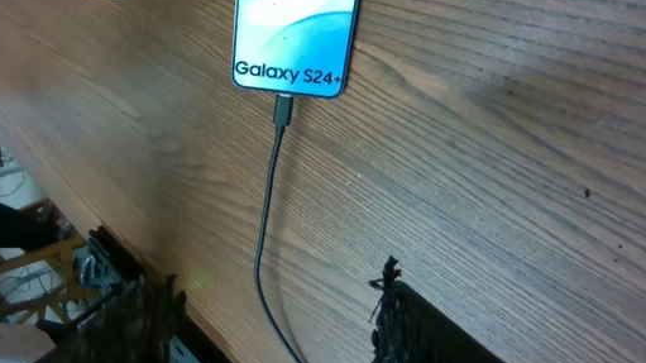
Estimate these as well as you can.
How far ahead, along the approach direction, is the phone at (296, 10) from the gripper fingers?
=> 21.7 centimetres
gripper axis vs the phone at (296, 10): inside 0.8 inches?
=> no
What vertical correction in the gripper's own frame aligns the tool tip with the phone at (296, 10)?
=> up by 4.2 centimetres
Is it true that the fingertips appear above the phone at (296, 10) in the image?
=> no
